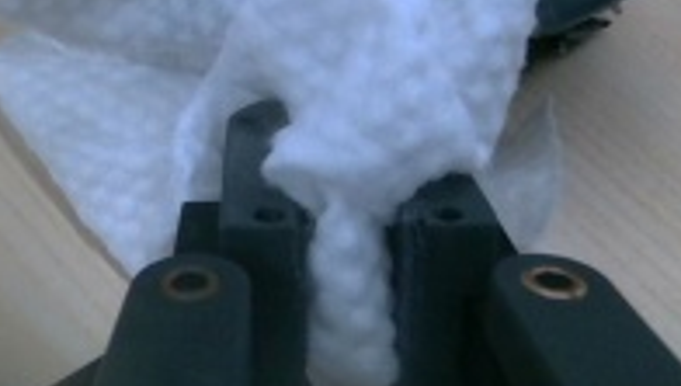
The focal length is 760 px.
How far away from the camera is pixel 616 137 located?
0.402ft

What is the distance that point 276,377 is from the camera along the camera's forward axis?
68 millimetres

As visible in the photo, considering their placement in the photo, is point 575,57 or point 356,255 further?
point 575,57

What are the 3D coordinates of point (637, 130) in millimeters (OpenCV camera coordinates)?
(46, -10, 123)

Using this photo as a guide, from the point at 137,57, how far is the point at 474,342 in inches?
2.14

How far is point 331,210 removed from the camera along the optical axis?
0.07 metres

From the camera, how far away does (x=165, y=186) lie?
0.09 meters

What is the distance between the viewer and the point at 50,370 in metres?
0.11

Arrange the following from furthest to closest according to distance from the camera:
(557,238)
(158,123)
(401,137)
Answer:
(557,238)
(158,123)
(401,137)

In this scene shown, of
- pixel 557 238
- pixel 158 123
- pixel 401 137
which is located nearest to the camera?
pixel 401 137

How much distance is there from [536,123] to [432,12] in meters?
0.06

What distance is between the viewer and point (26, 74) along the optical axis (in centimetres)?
10.8

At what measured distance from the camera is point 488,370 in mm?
67

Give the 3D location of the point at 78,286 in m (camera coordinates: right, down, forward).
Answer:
(-0.040, 0.014, 0.112)

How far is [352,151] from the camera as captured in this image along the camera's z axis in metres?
0.07

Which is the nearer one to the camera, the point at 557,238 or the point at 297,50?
the point at 297,50

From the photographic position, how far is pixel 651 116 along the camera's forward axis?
124 millimetres

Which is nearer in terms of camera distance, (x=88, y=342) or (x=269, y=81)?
(x=269, y=81)

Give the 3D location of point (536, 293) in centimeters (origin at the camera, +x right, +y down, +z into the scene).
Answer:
(1.5, 0.8, 6.2)

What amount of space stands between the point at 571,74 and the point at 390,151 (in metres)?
0.07

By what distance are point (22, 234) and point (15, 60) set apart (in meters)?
0.03

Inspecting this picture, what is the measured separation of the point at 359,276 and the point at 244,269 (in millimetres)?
11

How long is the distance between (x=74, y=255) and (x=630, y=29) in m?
0.10
